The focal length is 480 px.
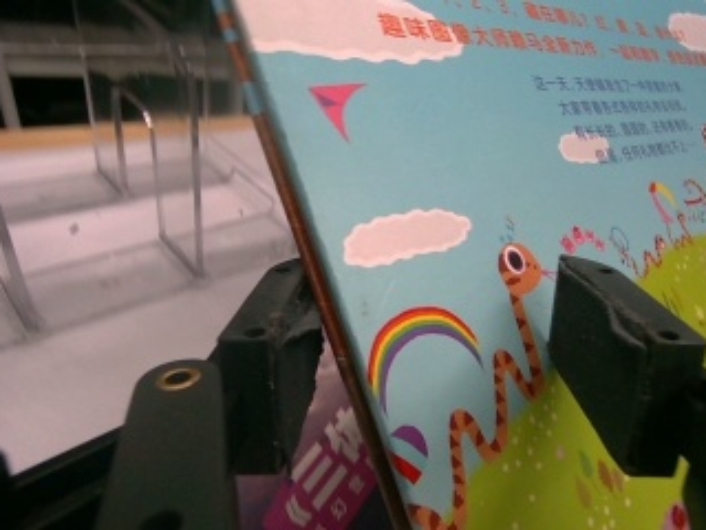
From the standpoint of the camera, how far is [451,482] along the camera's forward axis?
79 mm

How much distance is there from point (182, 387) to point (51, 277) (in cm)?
23.3

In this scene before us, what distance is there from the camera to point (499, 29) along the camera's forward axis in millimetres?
130

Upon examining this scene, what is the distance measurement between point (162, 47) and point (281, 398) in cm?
20.3

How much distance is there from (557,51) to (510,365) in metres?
0.109

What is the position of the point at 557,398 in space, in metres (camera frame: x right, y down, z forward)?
(0.041, 0.027, 0.093)

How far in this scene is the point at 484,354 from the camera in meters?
0.089

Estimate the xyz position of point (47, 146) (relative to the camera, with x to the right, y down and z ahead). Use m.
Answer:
(-0.227, -0.088, 0.375)

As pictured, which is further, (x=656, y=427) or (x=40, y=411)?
(x=40, y=411)

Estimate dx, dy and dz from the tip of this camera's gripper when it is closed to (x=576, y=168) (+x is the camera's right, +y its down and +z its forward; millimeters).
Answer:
(43, -34, 16)

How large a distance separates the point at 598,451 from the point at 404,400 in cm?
4.7

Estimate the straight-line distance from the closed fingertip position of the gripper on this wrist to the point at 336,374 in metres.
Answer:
0.093

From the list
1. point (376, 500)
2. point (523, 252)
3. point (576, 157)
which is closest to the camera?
point (523, 252)

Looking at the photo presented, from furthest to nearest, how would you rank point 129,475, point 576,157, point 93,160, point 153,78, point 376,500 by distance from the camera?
1. point 93,160
2. point 153,78
3. point 376,500
4. point 576,157
5. point 129,475

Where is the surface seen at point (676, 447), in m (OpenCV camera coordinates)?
(0.049, 0.028, 0.069)

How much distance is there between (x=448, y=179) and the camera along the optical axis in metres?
0.097

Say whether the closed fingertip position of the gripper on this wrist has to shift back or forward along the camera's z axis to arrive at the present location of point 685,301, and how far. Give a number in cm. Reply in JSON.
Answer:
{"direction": "forward", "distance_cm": 2.6}

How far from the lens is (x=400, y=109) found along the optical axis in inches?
3.78

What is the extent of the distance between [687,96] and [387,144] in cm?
16.5

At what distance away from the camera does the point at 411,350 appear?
83 millimetres

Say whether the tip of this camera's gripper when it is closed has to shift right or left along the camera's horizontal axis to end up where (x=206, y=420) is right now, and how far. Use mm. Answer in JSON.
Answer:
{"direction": "left", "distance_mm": 36}

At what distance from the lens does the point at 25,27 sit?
4.918 feet

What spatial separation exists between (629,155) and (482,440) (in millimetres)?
118

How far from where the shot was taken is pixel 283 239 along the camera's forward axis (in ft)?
1.050

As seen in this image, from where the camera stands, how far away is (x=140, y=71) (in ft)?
0.802

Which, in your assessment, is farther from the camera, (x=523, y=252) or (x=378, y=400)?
(x=523, y=252)

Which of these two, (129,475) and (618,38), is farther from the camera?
(618,38)
